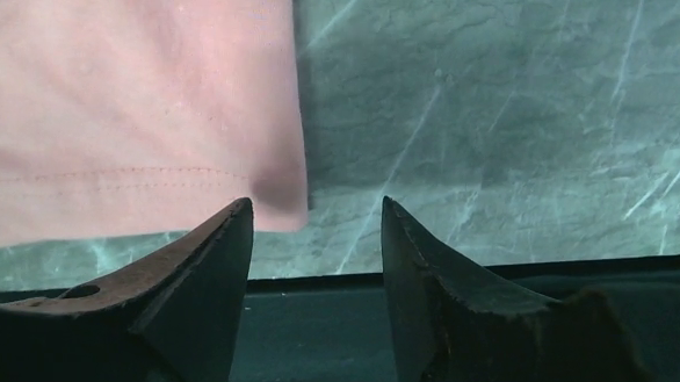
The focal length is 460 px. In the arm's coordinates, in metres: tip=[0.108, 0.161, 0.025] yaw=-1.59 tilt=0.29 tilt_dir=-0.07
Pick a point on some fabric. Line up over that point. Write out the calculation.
Fabric: at (125, 100)
Where the gripper would land: (316, 176)
Gap right in the image ≈ -0.061 m
Gap up in the image ≈ 0.033 m
Image right, in the arm's axes = (cos(yaw), sin(yaw)) = (cos(-1.59), sin(-1.59)) = (-0.019, -1.000)
Image up, in the arm's axes = (-sin(yaw), cos(yaw)) = (1.000, -0.019)
Move = gap right * image right + gap up * image up = -0.061 * (-0.019, -1.000) + 0.033 * (1.000, -0.019) = (0.034, 0.060) m
Goal = tip + move = (0.108, 0.161) + (0.034, 0.060) = (0.142, 0.221) m
Distance to move = sqrt(0.034^2 + 0.060^2) = 0.069 m
Lined up before moving (within 0.02 m)? 0.069 >= 0.02, so no
